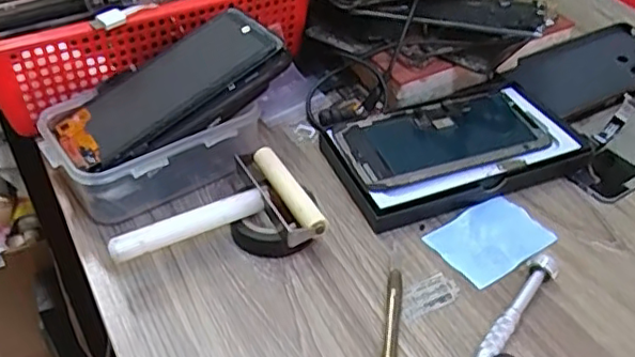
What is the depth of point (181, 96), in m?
0.44
